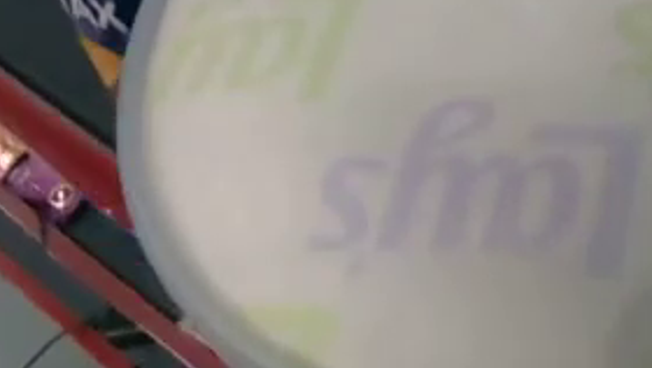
In terms of distance to the camera, which is greater: the surface at (x=68, y=143) or the surface at (x=31, y=273)?
Answer:
the surface at (x=31, y=273)
Which one is more in the foreground, the surface at (x=110, y=280) or the surface at (x=19, y=108)?
Answer:
the surface at (x=19, y=108)
Guess how far the surface at (x=29, y=278) is from the lens. Give it in centimetres. Round it.
Answer:
143 centimeters
In three-dimensional space, how far apart are the surface at (x=110, y=280) and the surface at (x=31, y=273)? Give it in centimetres. Round it.
Answer:
56 centimeters
